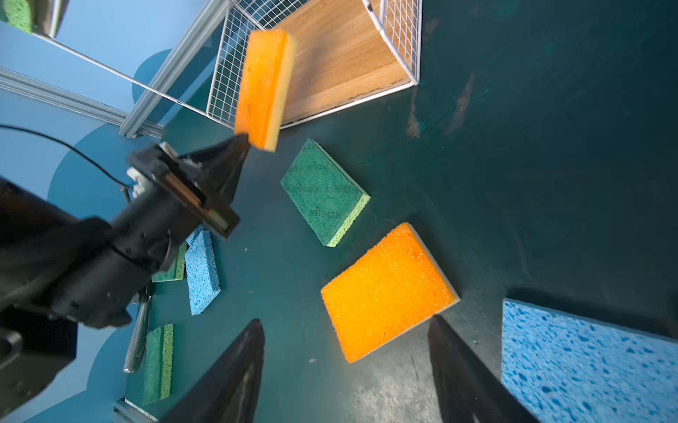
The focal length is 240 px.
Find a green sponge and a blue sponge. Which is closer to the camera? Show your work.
Green sponge: at (328, 197), depth ~ 27.1 cm
Blue sponge: at (201, 268), depth ~ 43.2 cm
Compare the depths: 27.1 < 43.2
Answer: green sponge
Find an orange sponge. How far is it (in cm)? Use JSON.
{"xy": [394, 288], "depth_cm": 20.7}
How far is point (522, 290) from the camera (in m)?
0.170
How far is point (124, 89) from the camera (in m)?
0.663
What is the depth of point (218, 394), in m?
0.064
